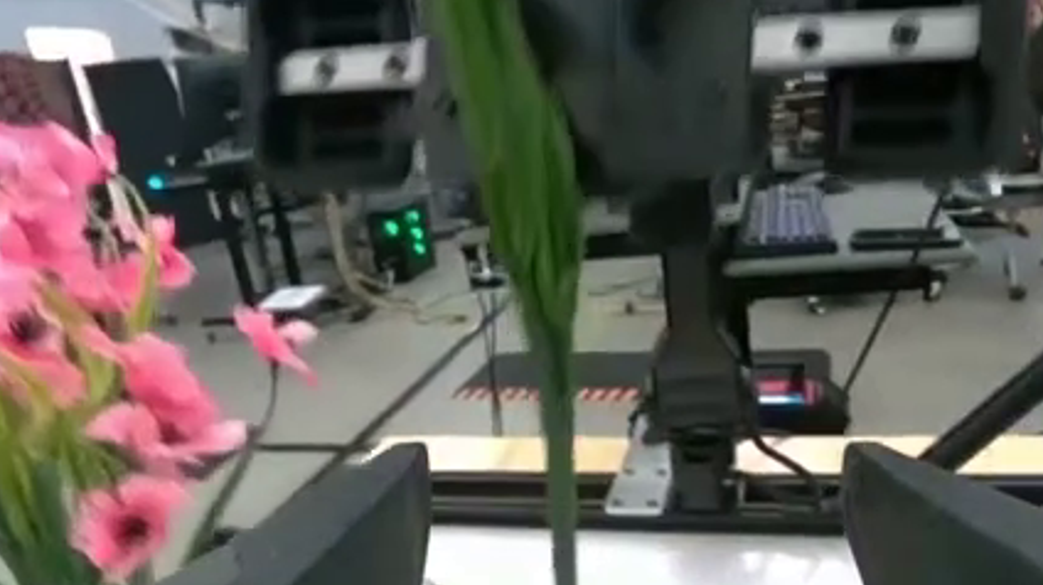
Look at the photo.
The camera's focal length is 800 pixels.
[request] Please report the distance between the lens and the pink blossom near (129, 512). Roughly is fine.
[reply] 21 centimetres
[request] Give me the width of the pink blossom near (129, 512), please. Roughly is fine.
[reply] 3 centimetres
